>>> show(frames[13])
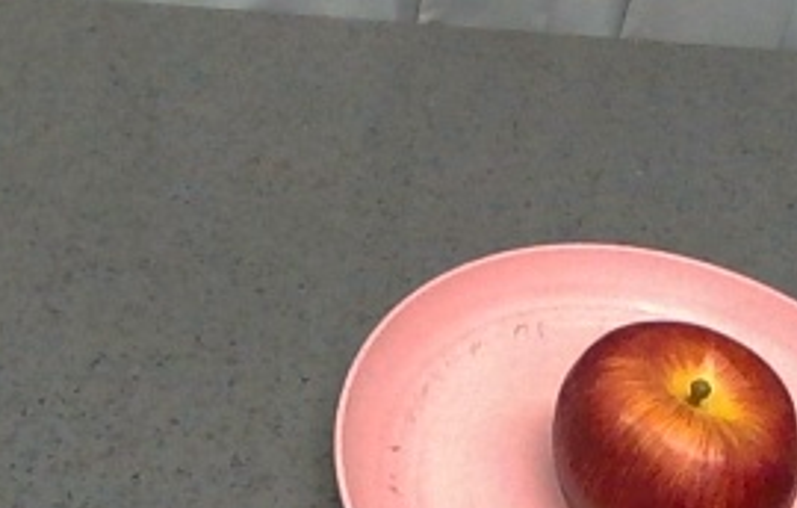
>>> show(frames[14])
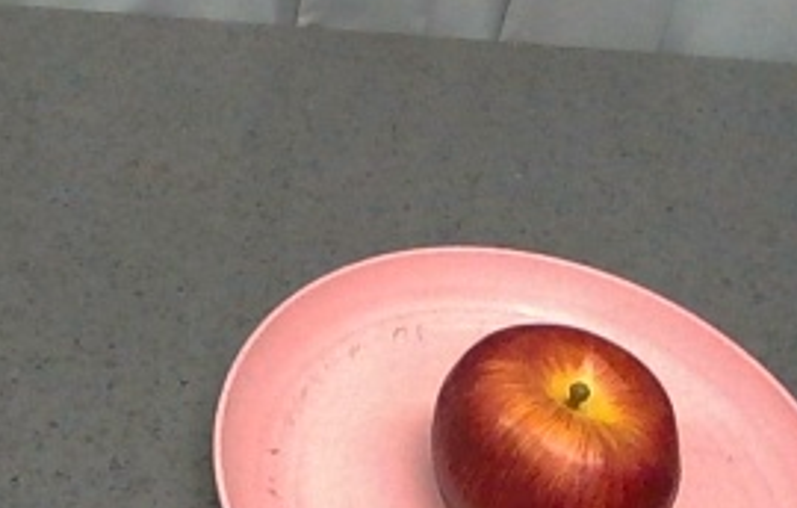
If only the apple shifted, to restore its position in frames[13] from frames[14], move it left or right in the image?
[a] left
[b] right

[b] right

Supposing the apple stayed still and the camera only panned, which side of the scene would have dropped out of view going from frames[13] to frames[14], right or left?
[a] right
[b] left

[b] left

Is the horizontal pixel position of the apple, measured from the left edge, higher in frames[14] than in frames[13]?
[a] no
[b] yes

[a] no

